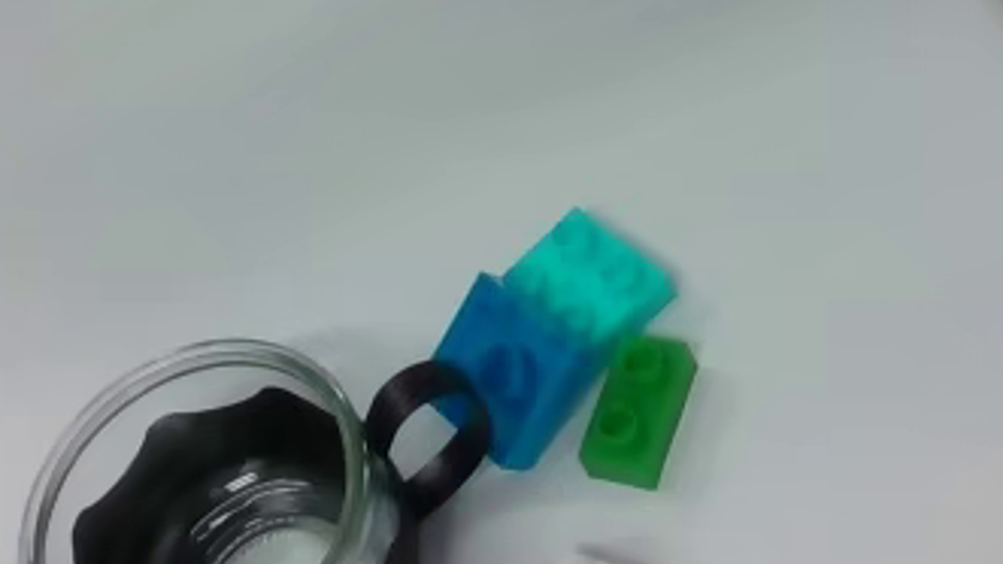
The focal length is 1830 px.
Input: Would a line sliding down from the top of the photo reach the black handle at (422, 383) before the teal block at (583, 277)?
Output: no
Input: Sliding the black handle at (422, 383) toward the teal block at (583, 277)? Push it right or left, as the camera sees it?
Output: right
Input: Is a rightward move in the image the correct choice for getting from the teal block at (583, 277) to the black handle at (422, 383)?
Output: no
